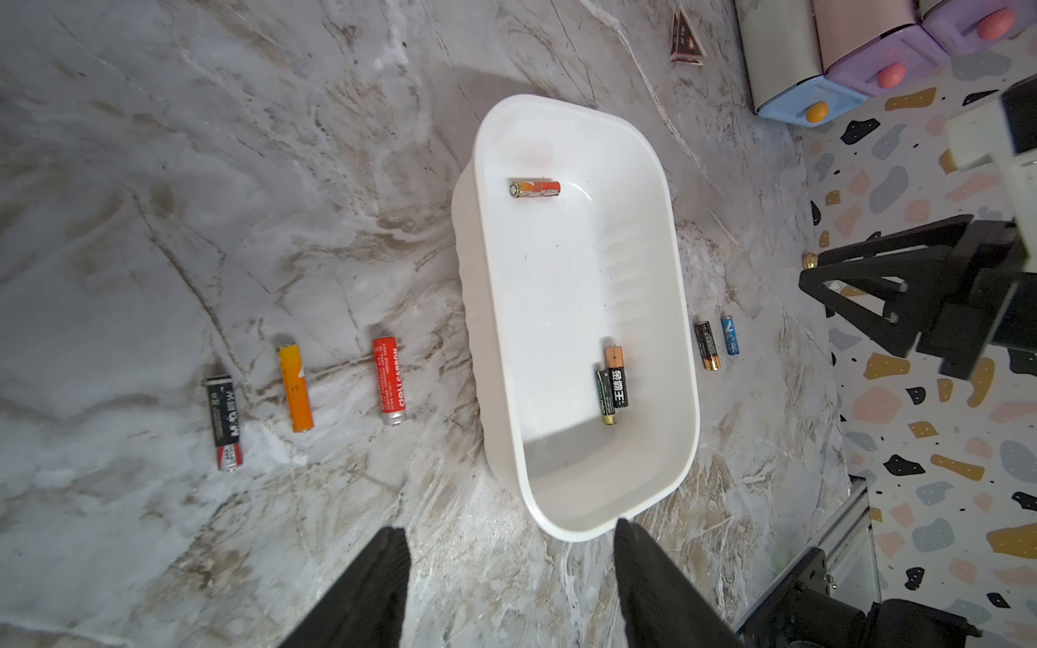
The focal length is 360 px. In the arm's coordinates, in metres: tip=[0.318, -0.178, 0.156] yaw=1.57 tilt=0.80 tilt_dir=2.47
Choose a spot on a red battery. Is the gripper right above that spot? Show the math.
Red battery: at (386, 354)
Spot straight below the gripper: (381, 455)
Offset right in the picture ~ -0.003 m
Offset up in the picture ~ 0.056 m
Picture right, in the arm's axes = (cos(yaw), sin(yaw)) = (cos(1.57), sin(1.57)) = (0.001, 1.000)
Picture up, in the arm's axes = (-sin(yaw), cos(yaw)) = (-1.000, 0.001)
Move = offset right * picture right + offset up * picture up = -0.003 * (0.001, 1.000) + 0.056 * (-1.000, 0.001) = (-0.056, -0.003) m
Goal = tip + move = (0.318, -0.178) + (-0.056, -0.003) = (0.262, -0.181) m
Length of the move = sqrt((-0.056)**2 + (-0.003)**2) = 0.056 m
Lined up (within 0.02 m)? 0.056 >= 0.02, so no
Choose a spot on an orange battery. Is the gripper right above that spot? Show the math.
Orange battery: at (289, 354)
Spot straight below the gripper: (381, 455)
Offset right in the picture ~ -0.051 m
Offset up in the picture ~ 0.054 m
Picture right, in the arm's axes = (cos(yaw), sin(yaw)) = (cos(1.57), sin(1.57)) = (0.001, 1.000)
Picture up, in the arm's axes = (-sin(yaw), cos(yaw)) = (-1.000, 0.001)
Move = offset right * picture right + offset up * picture up = -0.051 * (0.001, 1.000) + 0.054 * (-1.000, 0.001) = (-0.054, -0.051) m
Goal = tip + move = (0.318, -0.178) + (-0.054, -0.051) = (0.264, -0.229) m
Length of the move = sqrt((-0.054)**2 + (-0.051)**2) = 0.074 m
Lined up (within 0.02 m)? 0.074 >= 0.02, so no
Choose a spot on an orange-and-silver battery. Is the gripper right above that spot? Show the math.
Orange-and-silver battery: at (527, 187)
Spot straight below the gripper: (381, 455)
Offset right in the picture ~ 0.097 m
Offset up in the picture ~ 0.179 m
Picture right, in the arm's axes = (cos(yaw), sin(yaw)) = (cos(1.57), sin(1.57)) = (0.001, 1.000)
Picture up, in the arm's axes = (-sin(yaw), cos(yaw)) = (-1.000, 0.001)
Move = offset right * picture right + offset up * picture up = 0.097 * (0.001, 1.000) + 0.179 * (-1.000, 0.001) = (-0.179, 0.097) m
Goal = tip + move = (0.318, -0.178) + (-0.179, 0.097) = (0.139, -0.081) m
Length of the move = sqrt((-0.179)**2 + 0.097**2) = 0.204 m
Lined up (within 0.02 m)? 0.204 >= 0.02, so no
